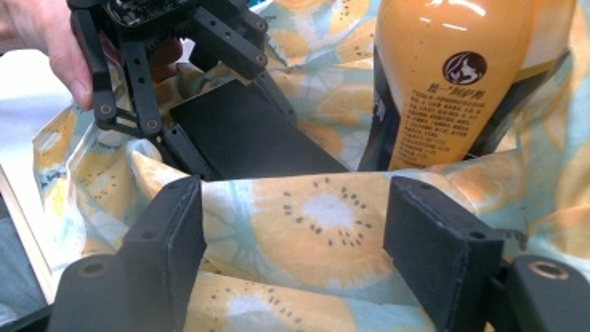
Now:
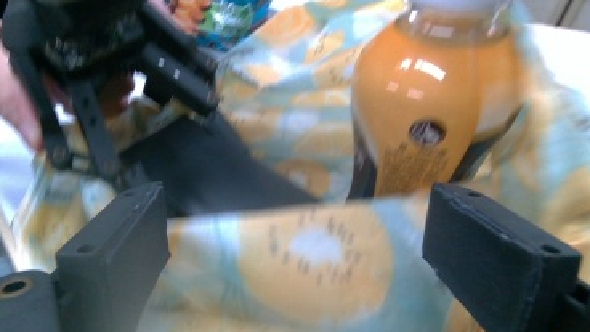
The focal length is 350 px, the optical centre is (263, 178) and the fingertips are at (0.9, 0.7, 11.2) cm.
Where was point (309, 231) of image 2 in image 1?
[323, 194]
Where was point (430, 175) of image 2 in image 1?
[463, 121]
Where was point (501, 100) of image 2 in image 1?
[556, 28]
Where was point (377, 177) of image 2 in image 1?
[400, 126]
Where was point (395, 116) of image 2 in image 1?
[425, 52]
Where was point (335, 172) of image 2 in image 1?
[348, 133]
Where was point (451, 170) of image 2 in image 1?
[488, 114]
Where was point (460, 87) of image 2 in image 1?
[509, 11]
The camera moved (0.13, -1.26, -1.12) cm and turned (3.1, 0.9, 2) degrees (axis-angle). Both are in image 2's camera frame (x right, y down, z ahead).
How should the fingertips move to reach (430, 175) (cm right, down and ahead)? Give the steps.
Match in image 1: (463, 121)
Lens distortion: small
Without the rotation = (463, 121) rotated by (-3.1, -0.9, -2) degrees = (453, 134)
Disparity in y = 134 - 175 = -41 px
Pixels from centre = 134 - 178 = -44 px
Depth = (focal length * move down - pixels from centre * move ahead) / disparity = (350 * (-1.26) - (-44) * (-1.12)) / (-41) = (-441 - 49.28) / (-41) = -490.28 / (-41) = 12.0 cm
Right of the camera = (x - centre x) * depth / focal length = (430 - 263) * 12.0 / 350 = 5.7 cm
Down from the camera = (y - centre y) * depth / focal length = (175 - 178) * 12.0 / 350 = -0.1 cm
From the fingertips = (right, down, depth) - fingertips = (5.7, -0.1, 12.0) - (0.9, 0.7, 11.2) = (4.8, -0.8, 0.8) cm
Would closing now pinch that exact spot? maybe
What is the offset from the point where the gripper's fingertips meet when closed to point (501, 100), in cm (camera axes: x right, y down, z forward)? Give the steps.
Match in image 1: (556, 28)
Lens distortion: small
Without the rotation = (556, 28) rotated by (-3.1, -0.9, -2) degrees = (536, 42)
Disparity in y = 42 - 100 = -58 px
Pixels from centre = 42 - 178 = -136 px
Depth = (focal length * move down - pixels from centre * move ahead) / disparity = (350 * (-1.26) - (-136) * (-1.12)) / (-58) = (-441 - 152.32) / (-58) = -593.32 / (-58) = 10.2 cm
Right of the camera = (x - centre x) * depth / focal length = (501 - 263) * 10.2 / 350 = 6.9 cm
Down from the camera = (y - centre y) * depth / focal length = (100 - 178) * 10.2 / 350 = -2.3 cm
From the fingertips = (right, down, depth) - fingertips = (6.9, -2.3, 10.2) - (0.9, 0.7, 11.2) = (6.0, -3.0, -1.0) cm
Would closing now pinch that exact spot? no
